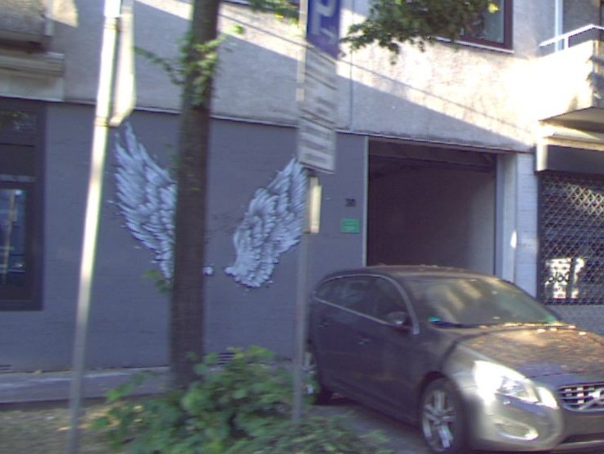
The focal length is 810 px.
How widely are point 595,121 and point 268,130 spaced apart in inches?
255

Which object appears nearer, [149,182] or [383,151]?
[149,182]

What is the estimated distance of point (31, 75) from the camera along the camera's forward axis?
1125 centimetres

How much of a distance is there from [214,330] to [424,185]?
21.7 feet

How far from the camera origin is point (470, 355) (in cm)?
611

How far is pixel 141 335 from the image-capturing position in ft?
38.0

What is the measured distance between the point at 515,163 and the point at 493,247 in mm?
1490

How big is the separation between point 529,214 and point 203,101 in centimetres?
881

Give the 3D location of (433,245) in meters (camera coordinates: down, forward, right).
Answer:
(0.35, 16.41, 2.72)

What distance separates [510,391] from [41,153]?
7.54 metres

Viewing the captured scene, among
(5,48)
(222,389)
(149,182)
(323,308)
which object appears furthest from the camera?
(149,182)

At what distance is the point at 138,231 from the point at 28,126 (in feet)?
9.92

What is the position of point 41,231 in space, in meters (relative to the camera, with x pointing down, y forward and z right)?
(0.07, 11.23, -3.31)

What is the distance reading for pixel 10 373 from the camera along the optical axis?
1073 cm

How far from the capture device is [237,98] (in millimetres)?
12218

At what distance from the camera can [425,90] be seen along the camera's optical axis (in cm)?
1338

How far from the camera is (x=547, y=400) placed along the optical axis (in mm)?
5707

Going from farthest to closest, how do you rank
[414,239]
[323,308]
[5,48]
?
[414,239] > [5,48] > [323,308]

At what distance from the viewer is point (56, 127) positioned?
1130 cm

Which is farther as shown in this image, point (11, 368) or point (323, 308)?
point (11, 368)

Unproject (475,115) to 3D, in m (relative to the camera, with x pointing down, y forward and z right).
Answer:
(-1.85, 13.71, 3.01)

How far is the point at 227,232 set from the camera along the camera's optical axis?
39.4ft

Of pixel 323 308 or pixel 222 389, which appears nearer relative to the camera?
pixel 222 389
